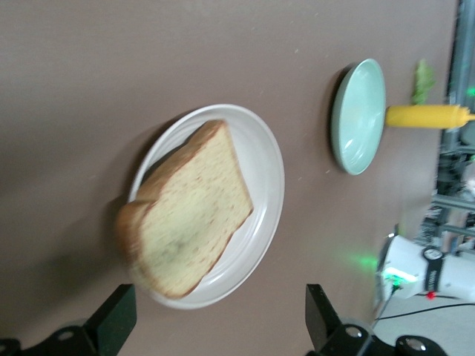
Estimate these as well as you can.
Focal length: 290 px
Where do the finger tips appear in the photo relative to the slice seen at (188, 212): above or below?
In the photo, the finger tips are below the slice seen at (188, 212).
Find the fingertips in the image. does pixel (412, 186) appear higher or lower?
In the image, pixel (412, 186) appears higher than the fingertips.
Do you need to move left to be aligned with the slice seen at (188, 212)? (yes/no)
Yes
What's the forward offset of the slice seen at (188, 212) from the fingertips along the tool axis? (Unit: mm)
80mm or so.
